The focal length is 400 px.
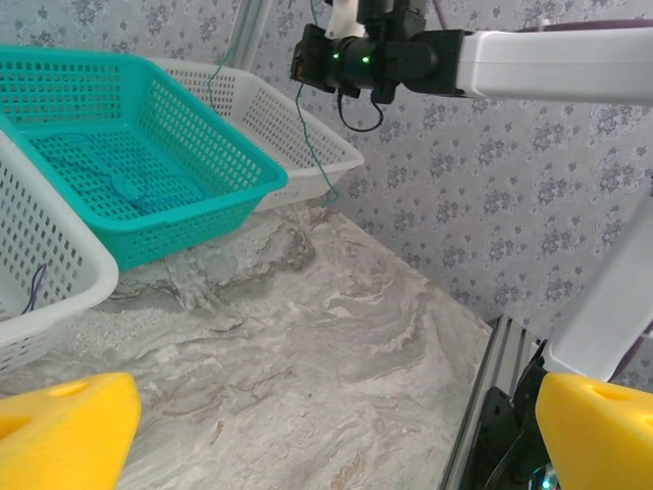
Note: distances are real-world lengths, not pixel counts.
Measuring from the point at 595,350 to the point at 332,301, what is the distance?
30.9cm

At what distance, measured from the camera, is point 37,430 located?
66 mm

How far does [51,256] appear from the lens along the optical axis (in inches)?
13.09

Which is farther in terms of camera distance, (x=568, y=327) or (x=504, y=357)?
(x=504, y=357)

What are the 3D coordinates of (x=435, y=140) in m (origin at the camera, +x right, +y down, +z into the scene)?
(0.183, -0.186, 0.708)

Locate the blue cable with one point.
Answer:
(111, 177)

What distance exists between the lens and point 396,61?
0.400m

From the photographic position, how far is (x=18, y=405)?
0.243 feet

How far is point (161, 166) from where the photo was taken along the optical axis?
607 mm

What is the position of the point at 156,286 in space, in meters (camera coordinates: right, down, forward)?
(-0.195, 0.045, 0.445)

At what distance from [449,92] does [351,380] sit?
32.7 centimetres

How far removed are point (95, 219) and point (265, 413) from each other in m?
0.235

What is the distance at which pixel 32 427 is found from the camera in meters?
0.067

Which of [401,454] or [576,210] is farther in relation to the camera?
[576,210]

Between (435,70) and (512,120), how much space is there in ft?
1.045

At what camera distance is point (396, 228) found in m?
0.794

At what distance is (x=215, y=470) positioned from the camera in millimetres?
328
